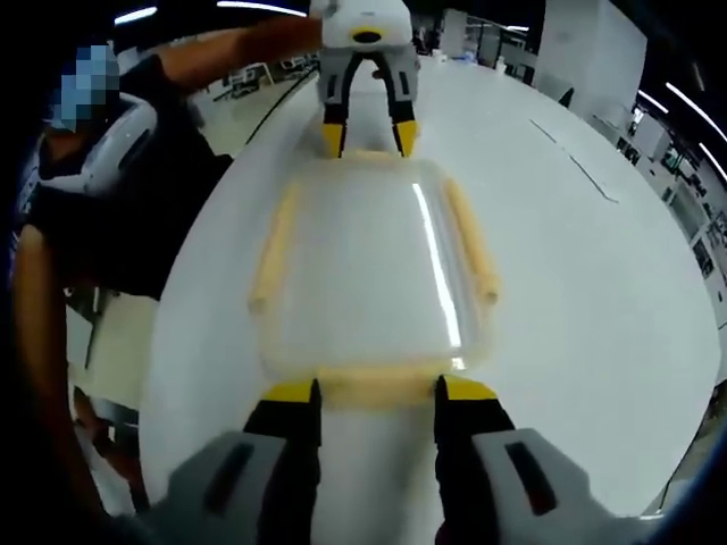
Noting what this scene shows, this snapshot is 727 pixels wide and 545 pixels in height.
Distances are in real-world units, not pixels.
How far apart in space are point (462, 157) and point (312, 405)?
0.291 m

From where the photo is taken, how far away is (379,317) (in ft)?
0.470

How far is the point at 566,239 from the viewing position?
0.599 feet

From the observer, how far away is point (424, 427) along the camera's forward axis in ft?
0.357

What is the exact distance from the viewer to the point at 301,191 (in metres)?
0.213

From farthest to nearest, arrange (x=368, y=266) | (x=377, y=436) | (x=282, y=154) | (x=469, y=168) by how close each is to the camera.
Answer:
(x=282, y=154)
(x=469, y=168)
(x=368, y=266)
(x=377, y=436)

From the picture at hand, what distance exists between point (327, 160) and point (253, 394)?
0.787 feet

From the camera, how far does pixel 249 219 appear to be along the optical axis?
0.197 m

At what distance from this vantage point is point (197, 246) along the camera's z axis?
0.182 m

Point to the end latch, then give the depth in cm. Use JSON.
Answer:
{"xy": [375, 384], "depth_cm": 12.0}

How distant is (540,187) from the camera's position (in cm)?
22.7

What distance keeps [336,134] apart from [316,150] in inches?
2.73

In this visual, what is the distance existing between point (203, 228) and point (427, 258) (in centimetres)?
21.6

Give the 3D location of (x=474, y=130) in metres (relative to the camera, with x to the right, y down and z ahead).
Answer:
(0.157, -0.234, 0.309)

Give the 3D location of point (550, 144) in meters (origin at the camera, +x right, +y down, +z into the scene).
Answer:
(0.339, -0.255, 0.320)

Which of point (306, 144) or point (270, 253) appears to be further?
point (306, 144)

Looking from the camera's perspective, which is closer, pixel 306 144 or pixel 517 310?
pixel 517 310

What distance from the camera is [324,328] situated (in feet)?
0.459
